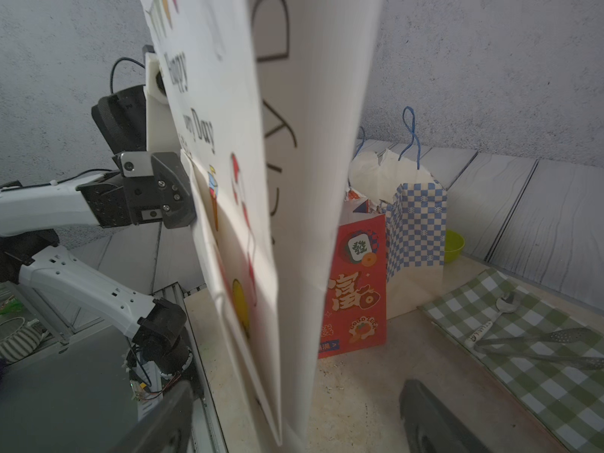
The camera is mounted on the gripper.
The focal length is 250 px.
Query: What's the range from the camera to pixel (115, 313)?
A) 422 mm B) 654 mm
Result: A
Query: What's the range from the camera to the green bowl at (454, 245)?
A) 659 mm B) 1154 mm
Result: A
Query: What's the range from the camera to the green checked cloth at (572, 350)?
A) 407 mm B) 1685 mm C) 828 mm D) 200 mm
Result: A
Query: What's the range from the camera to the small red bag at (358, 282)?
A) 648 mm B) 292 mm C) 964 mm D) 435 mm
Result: D
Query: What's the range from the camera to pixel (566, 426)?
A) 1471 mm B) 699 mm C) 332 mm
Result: C
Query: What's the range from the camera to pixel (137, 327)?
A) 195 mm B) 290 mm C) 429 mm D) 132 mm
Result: C
